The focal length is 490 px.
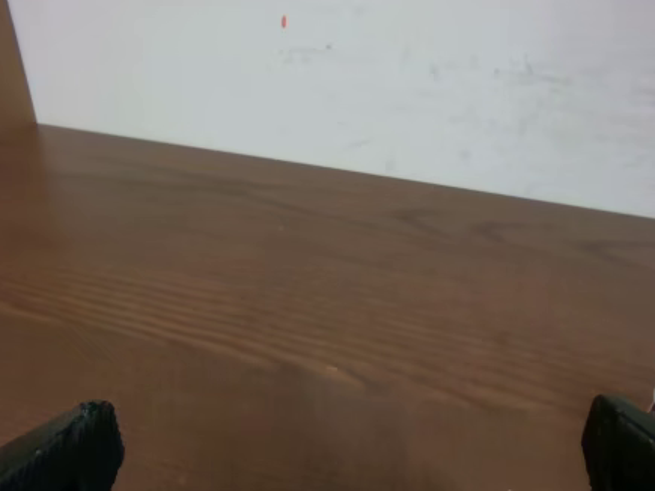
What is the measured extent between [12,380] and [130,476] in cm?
11.1

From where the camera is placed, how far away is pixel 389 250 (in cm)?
47.1

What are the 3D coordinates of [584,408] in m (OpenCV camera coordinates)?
(0.171, 0.108, 0.317)

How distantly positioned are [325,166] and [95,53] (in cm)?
32.8

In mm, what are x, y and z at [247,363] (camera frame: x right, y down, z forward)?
(-54, 80, 332)

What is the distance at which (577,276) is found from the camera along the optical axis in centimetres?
45.4

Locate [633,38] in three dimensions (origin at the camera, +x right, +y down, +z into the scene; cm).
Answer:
(31.5, -21.3, 49.2)

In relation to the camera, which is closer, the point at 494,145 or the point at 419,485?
the point at 419,485

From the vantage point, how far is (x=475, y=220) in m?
0.537

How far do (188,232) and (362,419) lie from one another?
262 mm

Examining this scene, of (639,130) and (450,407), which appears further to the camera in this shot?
(639,130)

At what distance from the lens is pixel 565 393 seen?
32.6 cm

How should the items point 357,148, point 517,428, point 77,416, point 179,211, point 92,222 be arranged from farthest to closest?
point 357,148 > point 179,211 > point 92,222 > point 517,428 > point 77,416

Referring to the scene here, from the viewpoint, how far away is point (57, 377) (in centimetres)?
31.1

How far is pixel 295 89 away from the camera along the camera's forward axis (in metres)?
0.598

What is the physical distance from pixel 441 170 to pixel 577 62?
0.611ft

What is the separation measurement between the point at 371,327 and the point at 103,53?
1.682 feet

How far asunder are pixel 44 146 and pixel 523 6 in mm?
592

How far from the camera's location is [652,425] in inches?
3.00

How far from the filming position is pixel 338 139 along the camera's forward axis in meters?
0.616

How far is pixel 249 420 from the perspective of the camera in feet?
0.959

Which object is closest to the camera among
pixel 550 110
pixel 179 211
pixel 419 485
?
pixel 419 485

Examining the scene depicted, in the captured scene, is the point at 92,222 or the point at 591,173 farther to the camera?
the point at 591,173
